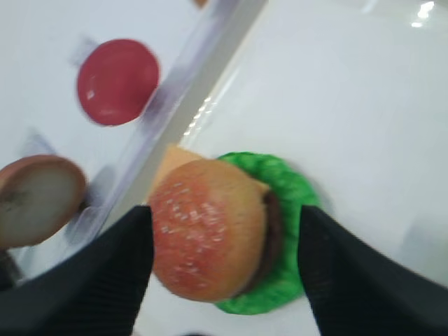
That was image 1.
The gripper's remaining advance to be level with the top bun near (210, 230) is 6.2 centimetres.
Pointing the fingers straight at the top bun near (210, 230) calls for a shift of 0.8 centimetres to the left and 4.3 centimetres down.
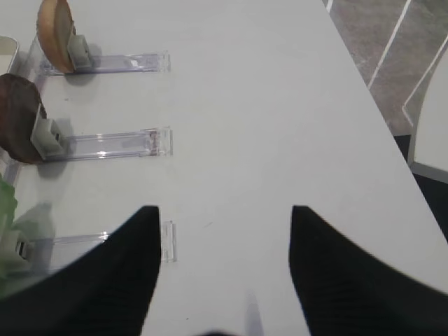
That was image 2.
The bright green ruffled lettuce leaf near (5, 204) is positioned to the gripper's left.
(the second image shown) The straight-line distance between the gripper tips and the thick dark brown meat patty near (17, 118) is 29.3 centimetres.
